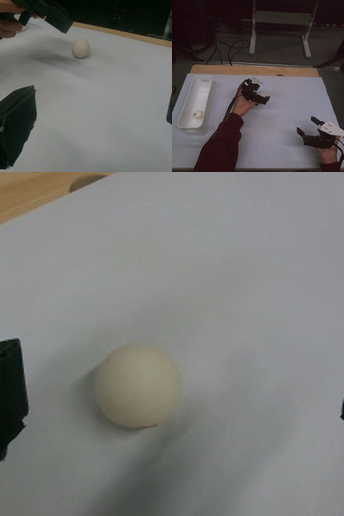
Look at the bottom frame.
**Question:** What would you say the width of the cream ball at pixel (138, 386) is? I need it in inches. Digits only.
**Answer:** 1.6

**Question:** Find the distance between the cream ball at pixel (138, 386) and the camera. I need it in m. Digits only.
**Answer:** 0.138

